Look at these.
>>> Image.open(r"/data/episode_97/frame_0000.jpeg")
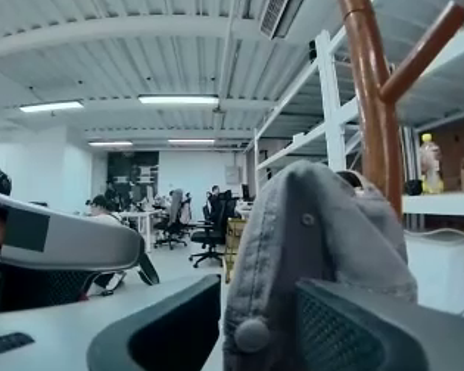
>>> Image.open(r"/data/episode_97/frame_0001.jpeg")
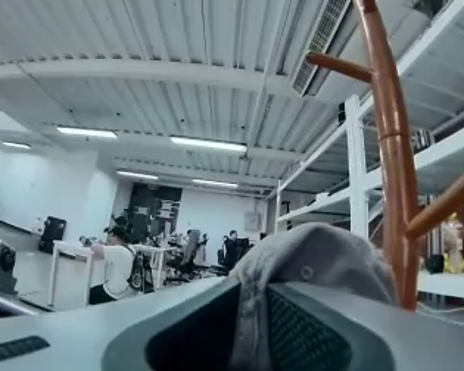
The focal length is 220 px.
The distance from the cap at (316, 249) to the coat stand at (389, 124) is 0.16 m.
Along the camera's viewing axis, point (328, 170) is 2.02 m out.
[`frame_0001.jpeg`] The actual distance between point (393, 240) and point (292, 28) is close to 2.09 m.
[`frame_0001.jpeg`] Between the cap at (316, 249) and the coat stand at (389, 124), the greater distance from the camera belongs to the coat stand.
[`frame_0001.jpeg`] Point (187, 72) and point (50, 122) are 3.95 m apart.
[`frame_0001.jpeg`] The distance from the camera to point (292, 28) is 1.64 m.
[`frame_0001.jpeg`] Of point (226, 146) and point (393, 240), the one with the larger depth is point (226, 146).
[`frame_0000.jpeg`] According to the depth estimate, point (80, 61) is 2.51 m from the camera.
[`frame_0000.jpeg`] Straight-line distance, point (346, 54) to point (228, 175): 3.57 m.
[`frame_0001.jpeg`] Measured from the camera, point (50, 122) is 4.07 m away.
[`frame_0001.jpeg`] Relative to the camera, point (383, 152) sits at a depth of 0.19 m.
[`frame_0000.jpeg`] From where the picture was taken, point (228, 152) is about 4.51 m away.
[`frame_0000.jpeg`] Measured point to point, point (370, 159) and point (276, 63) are 3.13 m apart.
